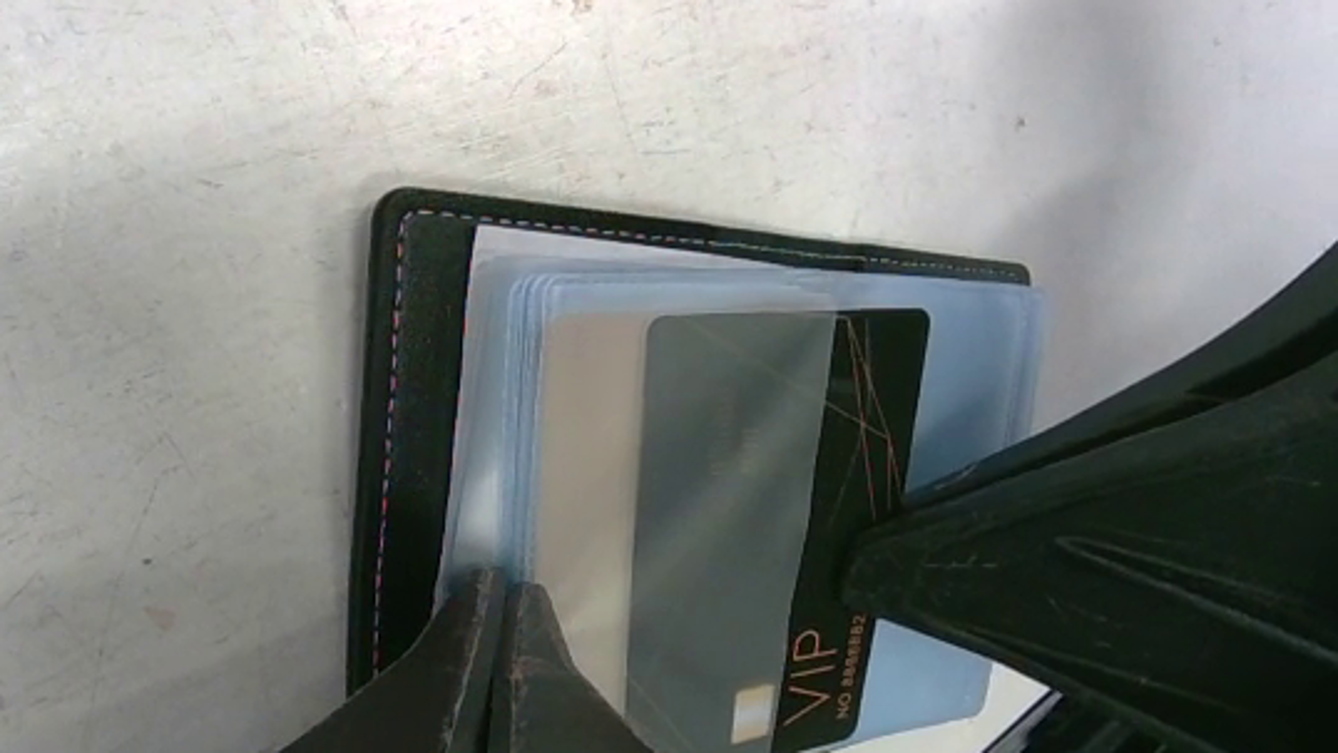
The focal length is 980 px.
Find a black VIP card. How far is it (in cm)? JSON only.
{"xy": [876, 366], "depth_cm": 17.8}
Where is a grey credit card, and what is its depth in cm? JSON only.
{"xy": [737, 378], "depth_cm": 16.0}
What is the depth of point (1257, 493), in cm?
14.2
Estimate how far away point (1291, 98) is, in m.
0.276
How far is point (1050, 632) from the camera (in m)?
0.162
